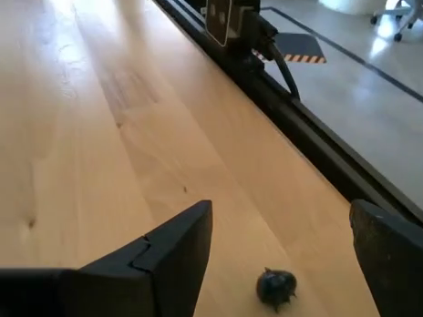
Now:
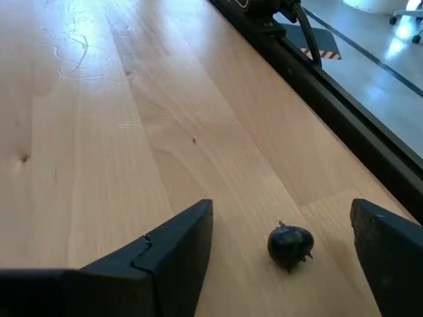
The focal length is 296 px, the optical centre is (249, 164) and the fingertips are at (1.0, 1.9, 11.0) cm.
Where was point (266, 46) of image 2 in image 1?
[247, 82]
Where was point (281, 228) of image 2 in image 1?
[267, 273]
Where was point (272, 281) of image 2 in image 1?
out of view
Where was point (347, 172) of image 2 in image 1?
[328, 207]
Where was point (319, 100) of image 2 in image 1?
[299, 135]
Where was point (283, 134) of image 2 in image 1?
[266, 174]
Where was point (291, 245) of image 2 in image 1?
[276, 288]
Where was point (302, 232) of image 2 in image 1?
[285, 276]
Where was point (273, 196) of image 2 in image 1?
[259, 238]
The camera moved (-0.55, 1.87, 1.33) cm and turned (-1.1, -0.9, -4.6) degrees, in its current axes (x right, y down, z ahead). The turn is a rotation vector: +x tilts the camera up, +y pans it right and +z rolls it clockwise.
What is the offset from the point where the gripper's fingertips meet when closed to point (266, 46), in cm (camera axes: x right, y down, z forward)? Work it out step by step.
Match in image 1: (247, 82)
Lens distortion: small
Without the rotation = (247, 82) rotated by (1.1, 0.9, 4.6) degrees = (258, 76)
Parallax in y = 76 - 46 = 30 px
Pixels from centre = 76 - 164 = -88 px
Depth = (focal length * move down - pixels from centre * move ahead) / parallax = (296 * 1.87 - (-88) * 1.33) / 30 = (553.52 - (-117.04)) / 30 = 670.56 / 30 = 22.4 cm
Right of the camera = (x - centre x) * depth / focal length = (266 - 249) * 22.4 / 296 = 1.3 cm
Down from the camera = (y - centre y) * depth / focal length = (46 - 164) * 22.4 / 296 = -8.9 cm
From the fingertips = (right, down, depth) - fingertips = (1.3, -8.9, 22.4) - (1.0, 1.9, 11.0) = (0.3, -10.8, 11.4) cm
Is that point where the fingertips would close? no
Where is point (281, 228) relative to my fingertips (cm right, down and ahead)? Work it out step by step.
Match in image 1: (267, 273)
Lens distortion: small
Without the rotation = (267, 273) rotated by (1.1, 0.9, 4.6) degrees = (263, 268)
Parallax in y = 268 - 228 = 40 px
Pixels from centre = 268 - 164 = 104 px
Depth = (focal length * move down - pixels from centre * move ahead) / parallax = (296 * 1.87 - 104 * 1.33) / 40 = (553.52 - 138.32) / 40 = 415.2 / 40 = 10.4 cm
Right of the camera = (x - centre x) * depth / focal length = (281 - 249) * 10.4 / 296 = 1.1 cm
Down from the camera = (y - centre y) * depth / focal length = (228 - 164) * 10.4 / 296 = 2.2 cm
From the fingertips = (right, down, depth) - fingertips = (1.1, 2.2, 10.4) - (1.0, 1.9, 11.0) = (0.1, 0.3, -0.6) cm
Is that point where the fingertips would close? yes
